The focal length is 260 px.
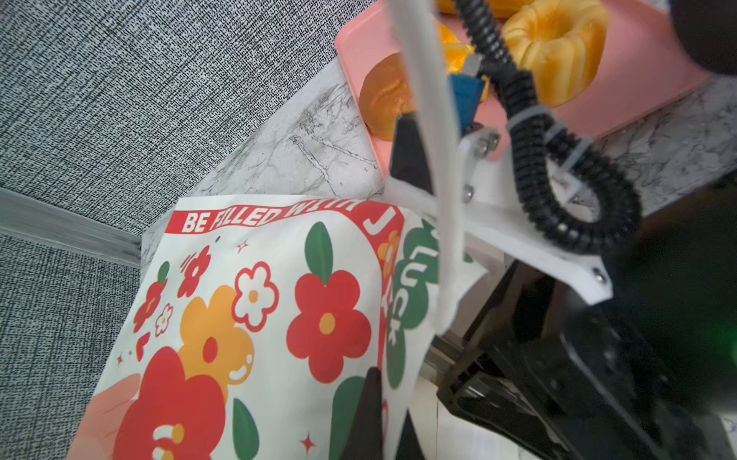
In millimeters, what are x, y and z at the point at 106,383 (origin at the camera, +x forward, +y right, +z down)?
(194, -208, 104)

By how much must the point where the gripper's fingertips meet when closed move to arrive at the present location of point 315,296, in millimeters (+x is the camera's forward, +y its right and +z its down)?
(43, -34, -21)

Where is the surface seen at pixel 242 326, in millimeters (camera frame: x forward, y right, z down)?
(152, -82, 50)

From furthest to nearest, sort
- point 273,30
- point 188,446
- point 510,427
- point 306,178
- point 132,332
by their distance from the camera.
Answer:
1. point 273,30
2. point 306,178
3. point 132,332
4. point 188,446
5. point 510,427

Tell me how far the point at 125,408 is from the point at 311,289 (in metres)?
0.163

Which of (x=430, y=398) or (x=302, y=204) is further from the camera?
(x=430, y=398)

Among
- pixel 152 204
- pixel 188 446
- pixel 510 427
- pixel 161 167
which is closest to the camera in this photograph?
pixel 510 427

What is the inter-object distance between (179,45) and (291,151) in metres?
0.208

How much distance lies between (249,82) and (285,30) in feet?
0.321

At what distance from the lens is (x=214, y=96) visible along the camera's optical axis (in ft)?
1.386

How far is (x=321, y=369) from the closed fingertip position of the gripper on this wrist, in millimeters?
40

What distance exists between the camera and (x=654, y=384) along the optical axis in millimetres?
74

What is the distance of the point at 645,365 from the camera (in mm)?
76

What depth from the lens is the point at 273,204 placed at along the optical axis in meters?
0.184

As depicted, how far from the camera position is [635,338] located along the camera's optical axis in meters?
0.078

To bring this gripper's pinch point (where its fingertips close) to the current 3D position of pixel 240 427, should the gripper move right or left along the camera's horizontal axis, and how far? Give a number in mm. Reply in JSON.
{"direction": "left", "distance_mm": 72}

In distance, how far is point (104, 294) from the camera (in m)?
0.437

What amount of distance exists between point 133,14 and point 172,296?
37.2cm

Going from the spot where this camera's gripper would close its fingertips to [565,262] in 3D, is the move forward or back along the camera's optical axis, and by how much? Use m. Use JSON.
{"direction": "back", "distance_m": 0.019}

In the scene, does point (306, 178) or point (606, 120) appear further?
point (306, 178)

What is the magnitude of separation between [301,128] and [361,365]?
1.185ft

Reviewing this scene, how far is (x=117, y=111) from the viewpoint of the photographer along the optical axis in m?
0.380

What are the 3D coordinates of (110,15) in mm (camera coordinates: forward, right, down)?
(321, -337, -258)

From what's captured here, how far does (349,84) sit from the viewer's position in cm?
35.7

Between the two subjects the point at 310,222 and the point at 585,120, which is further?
the point at 585,120

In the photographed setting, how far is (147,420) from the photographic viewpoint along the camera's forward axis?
0.532 feet

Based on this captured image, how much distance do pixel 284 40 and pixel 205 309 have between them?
1.394 feet
